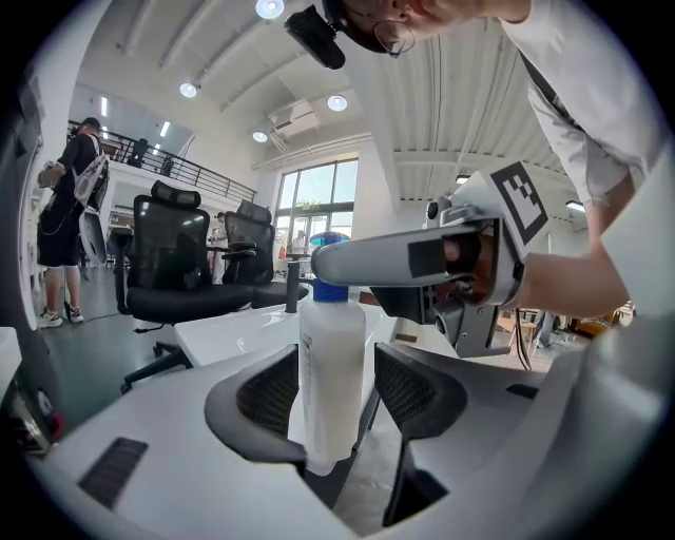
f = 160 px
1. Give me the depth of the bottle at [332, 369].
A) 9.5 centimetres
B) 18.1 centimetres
A) 9.5 centimetres
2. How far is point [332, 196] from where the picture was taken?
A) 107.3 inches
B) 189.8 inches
B) 189.8 inches
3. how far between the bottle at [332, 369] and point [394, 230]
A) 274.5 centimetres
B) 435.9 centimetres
B) 435.9 centimetres
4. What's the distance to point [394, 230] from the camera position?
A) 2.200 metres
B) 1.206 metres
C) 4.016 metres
C) 4.016 metres
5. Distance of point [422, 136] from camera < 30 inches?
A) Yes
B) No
B) No
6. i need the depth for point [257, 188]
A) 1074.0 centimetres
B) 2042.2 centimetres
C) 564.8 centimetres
C) 564.8 centimetres
